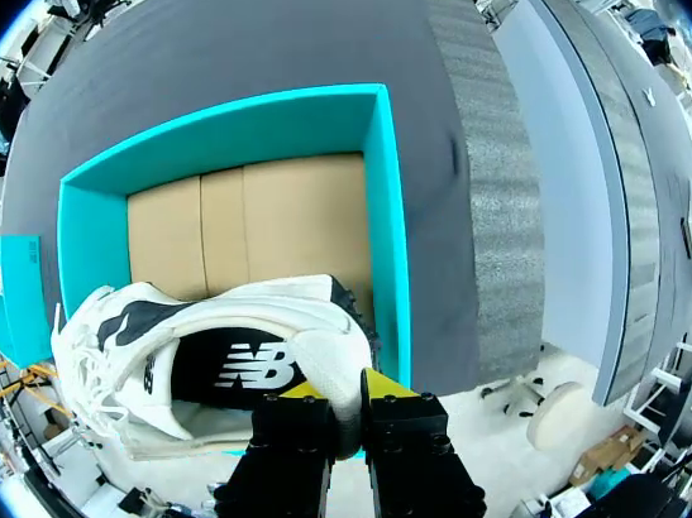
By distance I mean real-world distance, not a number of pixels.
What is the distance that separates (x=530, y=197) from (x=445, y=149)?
5.79 inches

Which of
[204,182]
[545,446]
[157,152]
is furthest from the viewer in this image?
[545,446]

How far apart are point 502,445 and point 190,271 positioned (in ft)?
5.980

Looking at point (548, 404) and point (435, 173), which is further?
point (548, 404)

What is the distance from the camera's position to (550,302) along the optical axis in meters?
0.618

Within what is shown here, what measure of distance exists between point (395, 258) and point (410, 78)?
0.939ft

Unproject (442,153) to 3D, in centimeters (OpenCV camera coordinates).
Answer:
(12.1, -13.5, 30.5)

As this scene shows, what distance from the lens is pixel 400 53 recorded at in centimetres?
30.0

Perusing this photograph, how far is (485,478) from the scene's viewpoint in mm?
1154

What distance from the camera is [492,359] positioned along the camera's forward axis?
0.320m

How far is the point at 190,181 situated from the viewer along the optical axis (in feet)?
0.980

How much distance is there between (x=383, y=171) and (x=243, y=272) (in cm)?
20.9

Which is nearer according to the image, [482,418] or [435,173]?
[435,173]

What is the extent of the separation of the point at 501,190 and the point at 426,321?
8.05 inches

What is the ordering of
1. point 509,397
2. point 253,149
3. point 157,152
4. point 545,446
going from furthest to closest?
point 509,397, point 545,446, point 253,149, point 157,152

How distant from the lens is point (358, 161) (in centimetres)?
29.9

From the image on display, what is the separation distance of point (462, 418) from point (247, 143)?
1.475 m

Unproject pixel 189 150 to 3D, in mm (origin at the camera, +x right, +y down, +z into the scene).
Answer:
(-158, -110, 221)

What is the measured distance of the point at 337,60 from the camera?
30.0 cm

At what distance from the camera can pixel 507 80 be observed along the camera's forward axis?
30.4cm

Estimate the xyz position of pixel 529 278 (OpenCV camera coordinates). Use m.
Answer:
(0.261, 0.026, 0.316)

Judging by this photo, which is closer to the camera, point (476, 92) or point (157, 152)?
point (157, 152)

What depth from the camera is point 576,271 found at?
501 mm
